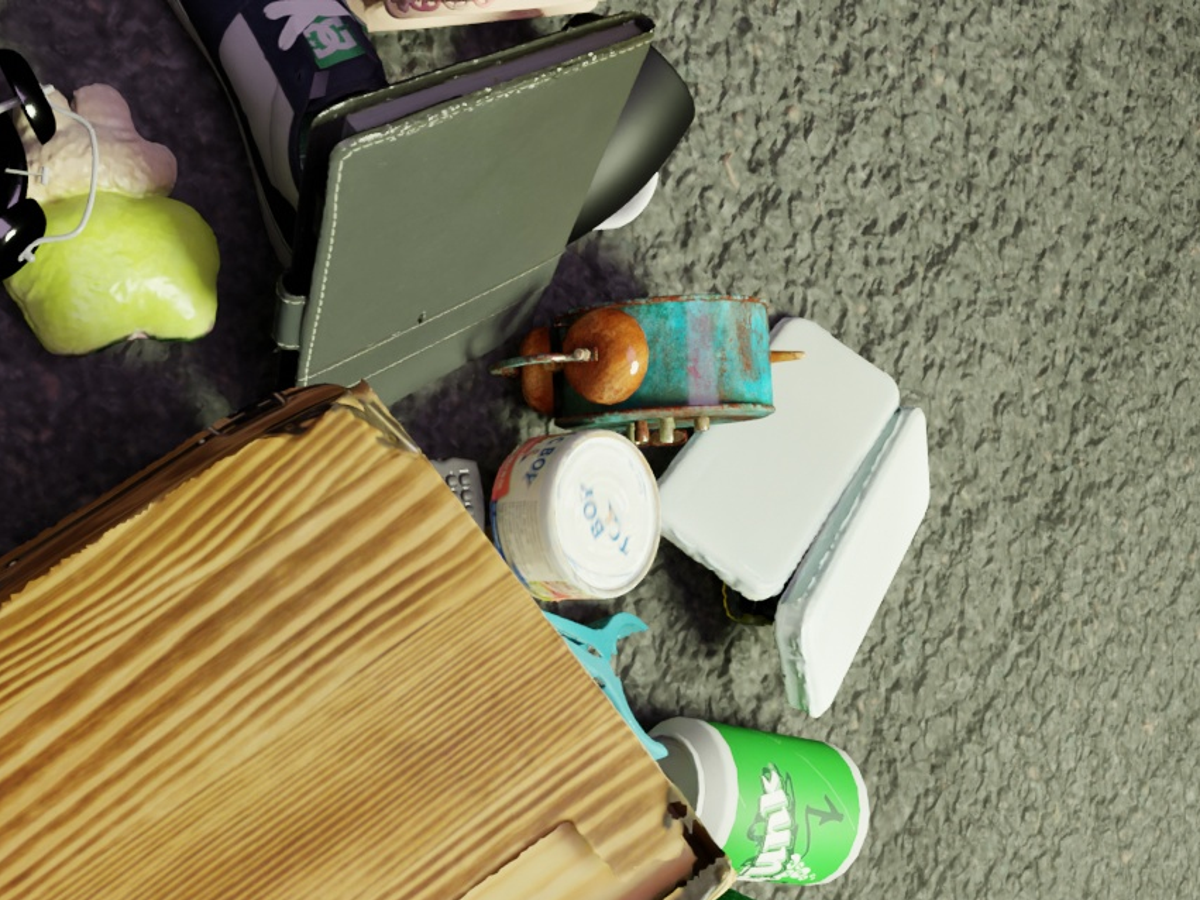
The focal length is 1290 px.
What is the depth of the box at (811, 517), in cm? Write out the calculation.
Endpoints: (781, 319), (816, 717)
True span ≈ 23.9 cm
Span in the image = sqrt((816 - 781)^2 + (717 - 319)^2) = 400 px
Depth = focal length * true span / span in the image = 1290 * 23.9 / 400 = 77.1 cm
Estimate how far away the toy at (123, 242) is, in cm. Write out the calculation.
Endpoints: (90, 84), (90, 353)
True span ≈ 11.5 cm
Span in the image = 353 - 84 = 269 px
Depth = focal length * true span / span in the image = 1290 * 11.5 / 269 = 55.1 cm
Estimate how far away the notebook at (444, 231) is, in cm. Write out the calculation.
Endpoints: (645, 18), (298, 385)
True span ≈ 22.4 cm
Span in the image = sqrt((645 - 298)^2 + (385 - 18)^2) = 505 px
Depth = focal length * true span / span in the image = 1290 * 22.4 / 505 = 57.2 cm
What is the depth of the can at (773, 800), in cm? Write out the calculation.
Endpoints: (660, 766), (869, 806)
True span ≈ 12.5 cm
Span in the image = sqrt((869 - 660)^2 + (806 - 766)^2) = 213 px
Depth = focal length * true span / span in the image = 1290 * 12.5 / 213 = 75.7 cm
